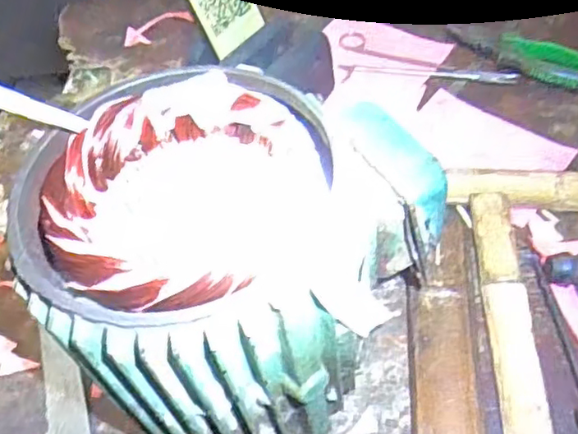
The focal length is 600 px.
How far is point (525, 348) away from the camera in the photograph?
0.451 meters

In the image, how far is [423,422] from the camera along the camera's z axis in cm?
43.3

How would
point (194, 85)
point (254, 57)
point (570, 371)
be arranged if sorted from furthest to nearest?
point (254, 57) > point (570, 371) > point (194, 85)

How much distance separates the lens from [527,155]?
589mm

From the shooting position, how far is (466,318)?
0.479 meters

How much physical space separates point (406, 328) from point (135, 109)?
0.928ft

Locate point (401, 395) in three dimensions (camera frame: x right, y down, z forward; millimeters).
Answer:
(86, 138, 459)

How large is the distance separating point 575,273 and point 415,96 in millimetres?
272

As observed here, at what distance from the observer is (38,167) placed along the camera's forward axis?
12.43 inches

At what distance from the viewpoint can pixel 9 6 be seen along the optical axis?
1771 mm

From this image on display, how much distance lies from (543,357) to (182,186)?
0.309 meters

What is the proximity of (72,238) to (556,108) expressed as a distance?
1.710 feet

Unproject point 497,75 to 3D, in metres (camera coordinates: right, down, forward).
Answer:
(0.231, -0.157, 0.655)

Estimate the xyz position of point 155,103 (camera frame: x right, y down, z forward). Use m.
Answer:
(-0.074, -0.063, 0.340)

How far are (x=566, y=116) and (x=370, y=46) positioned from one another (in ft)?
0.781

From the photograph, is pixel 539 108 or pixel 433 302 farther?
pixel 539 108

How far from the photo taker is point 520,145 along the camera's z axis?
0.595m

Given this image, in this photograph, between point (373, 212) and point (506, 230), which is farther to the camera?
point (506, 230)

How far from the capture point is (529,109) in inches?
24.36

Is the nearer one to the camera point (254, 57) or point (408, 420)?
point (408, 420)

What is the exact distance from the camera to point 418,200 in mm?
369

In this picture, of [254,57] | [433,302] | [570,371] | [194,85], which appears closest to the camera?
[194,85]

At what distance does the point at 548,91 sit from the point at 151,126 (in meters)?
0.460
